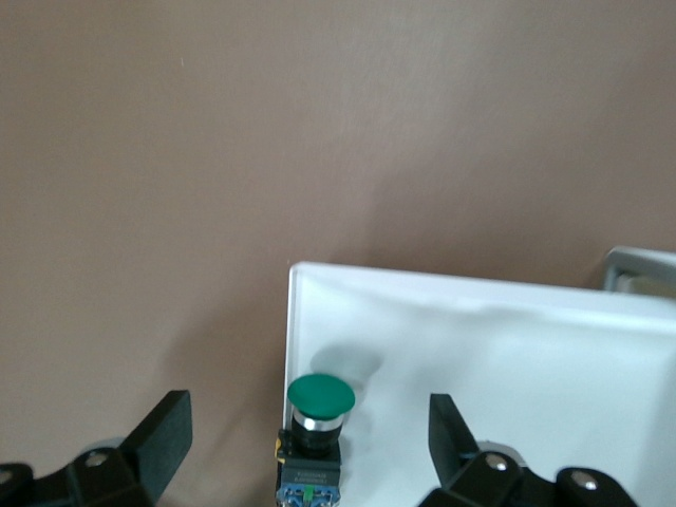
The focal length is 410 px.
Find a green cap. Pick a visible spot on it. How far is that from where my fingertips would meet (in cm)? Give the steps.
Where the fingertips would meet: pixel (313, 403), depth ≈ 16.4 cm
Green cap: pixel (322, 396), depth ≈ 25.5 cm
Forward = object depth - fingertip depth = 25.5 - 16.4 = 9.1 cm
Right of the fingertips ≈ 0.0 cm
Down from the fingertips ≈ 2.9 cm
Straight-line distance = √(forward² + right² + down²) = √(9.1² + 0.0² + 2.9²) = 9.6 cm
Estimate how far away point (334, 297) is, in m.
0.265
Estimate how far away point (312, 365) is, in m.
0.281
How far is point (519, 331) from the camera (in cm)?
25.8
